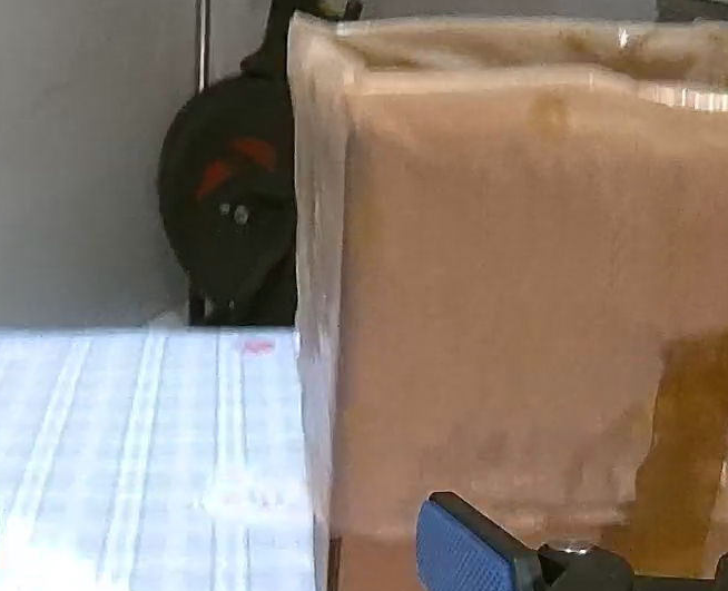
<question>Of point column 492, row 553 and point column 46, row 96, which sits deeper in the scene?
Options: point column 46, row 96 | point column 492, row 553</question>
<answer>point column 46, row 96</answer>
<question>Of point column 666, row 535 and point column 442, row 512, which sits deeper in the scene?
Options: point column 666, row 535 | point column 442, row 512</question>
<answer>point column 666, row 535</answer>
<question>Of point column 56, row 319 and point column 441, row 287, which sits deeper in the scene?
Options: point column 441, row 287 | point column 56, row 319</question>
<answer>point column 56, row 319</answer>
